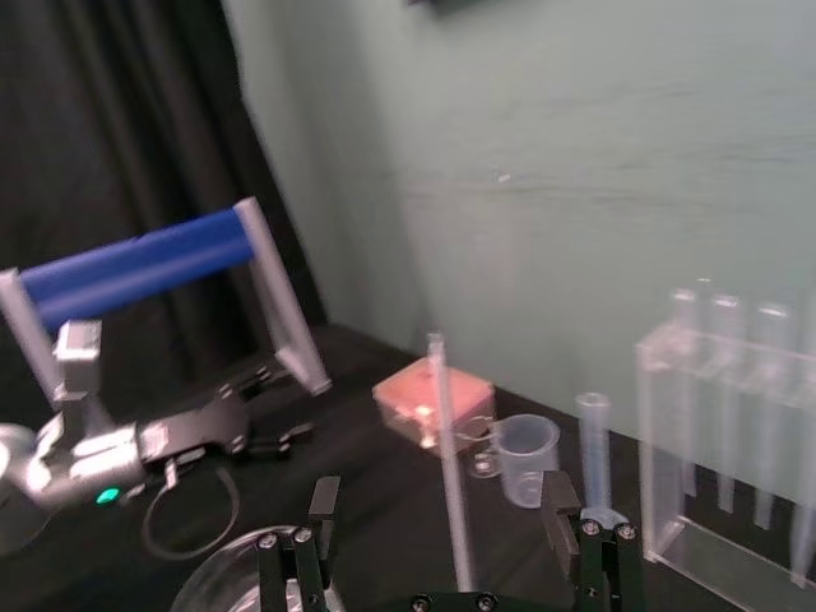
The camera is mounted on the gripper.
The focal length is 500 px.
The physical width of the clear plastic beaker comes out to 0.052 m.
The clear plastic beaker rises 0.067 m from the table.
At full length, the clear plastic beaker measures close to 0.083 m.
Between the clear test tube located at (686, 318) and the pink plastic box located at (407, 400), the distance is 0.325 m.
